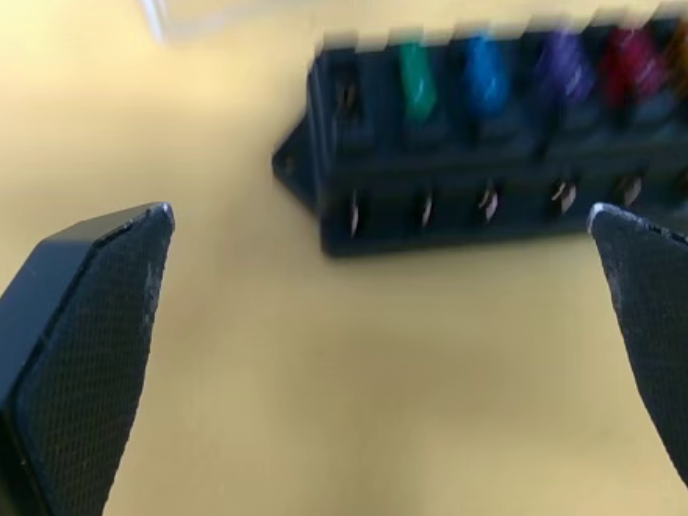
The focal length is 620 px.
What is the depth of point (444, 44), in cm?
14.8
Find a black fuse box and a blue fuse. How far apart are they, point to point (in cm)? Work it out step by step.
Black fuse box: pixel (388, 180), depth ≈ 14.0 cm
Blue fuse: pixel (485, 75), depth ≈ 13.8 cm
Offset across the image ≈ 3.2 cm
Depth offset = 14.0 − 13.8 = 0.2 cm
Total distance = √(offset across the image² + depth offset²) = √(3.2² + 0.2²) = 3.2 cm
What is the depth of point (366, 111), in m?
0.139
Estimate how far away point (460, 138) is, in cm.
13.8
